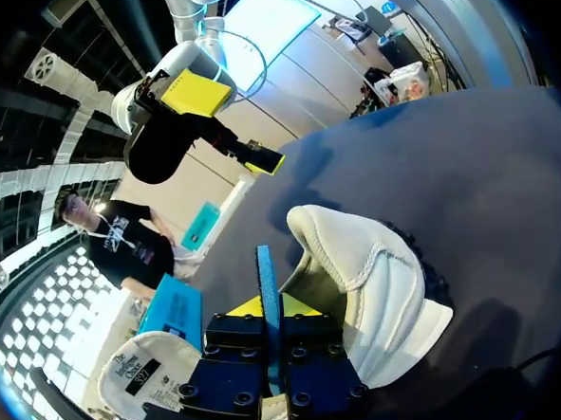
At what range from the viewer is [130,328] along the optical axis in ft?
15.271

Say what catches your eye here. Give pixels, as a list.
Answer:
- thin blue insole [268,275]

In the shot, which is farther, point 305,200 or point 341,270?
point 305,200

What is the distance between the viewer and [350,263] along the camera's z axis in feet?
0.240

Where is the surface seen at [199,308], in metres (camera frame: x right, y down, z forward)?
(-0.235, 0.287, 0.502)

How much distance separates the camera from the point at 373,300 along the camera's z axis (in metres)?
0.070

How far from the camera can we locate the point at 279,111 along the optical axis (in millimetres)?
2001

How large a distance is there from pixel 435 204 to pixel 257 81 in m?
1.931

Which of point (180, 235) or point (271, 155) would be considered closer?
point (271, 155)

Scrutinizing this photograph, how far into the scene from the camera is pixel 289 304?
0.315ft

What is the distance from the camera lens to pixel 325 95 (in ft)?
6.854

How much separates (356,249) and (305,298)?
60 millimetres

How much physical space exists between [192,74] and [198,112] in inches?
1.19

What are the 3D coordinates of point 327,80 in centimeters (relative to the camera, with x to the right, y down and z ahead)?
(58.7, -159.4, 203.7)

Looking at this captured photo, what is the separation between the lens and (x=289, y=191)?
0.478m

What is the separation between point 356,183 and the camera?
0.279 m

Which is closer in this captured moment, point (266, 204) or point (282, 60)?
point (266, 204)

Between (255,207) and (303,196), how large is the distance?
27.2 cm
